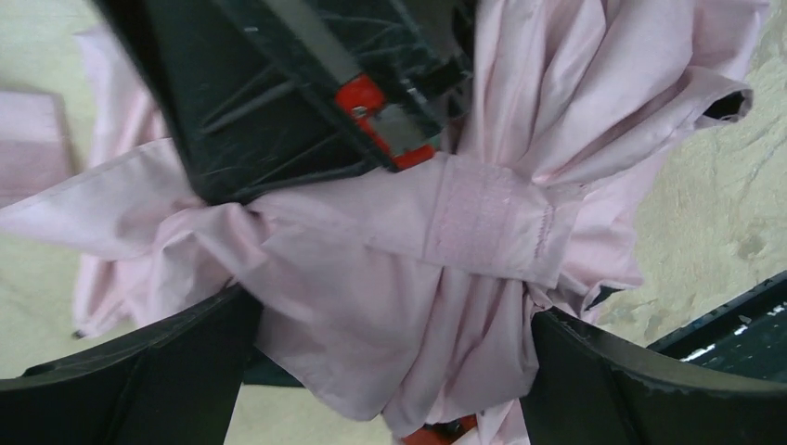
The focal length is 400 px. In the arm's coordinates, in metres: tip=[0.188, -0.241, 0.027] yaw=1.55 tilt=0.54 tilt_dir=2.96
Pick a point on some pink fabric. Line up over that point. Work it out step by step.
Pink fabric: at (403, 266)
Spot straight below the gripper: (378, 290)
Error right in the picture ≈ 0.006 m
Error up in the picture ≈ 0.023 m
Picture right, in the arm's axes = (cos(yaw), sin(yaw)) = (cos(1.55), sin(1.55)) = (0.021, 1.000)
Picture up, in the arm's axes = (-sin(yaw), cos(yaw)) = (-1.000, 0.021)
Move = error right × picture right + error up × picture up = 0.006 × (0.021, 1.000) + 0.023 × (-1.000, 0.021) = (-0.023, 0.006) m
Target = tip + move = (0.188, -0.241) + (-0.023, 0.006) = (0.165, -0.235) m
Length of the move = √((-0.023)² + 0.006²) = 0.024 m
Lined up already (within 0.02 m)? 0.024 ≥ 0.02, so no
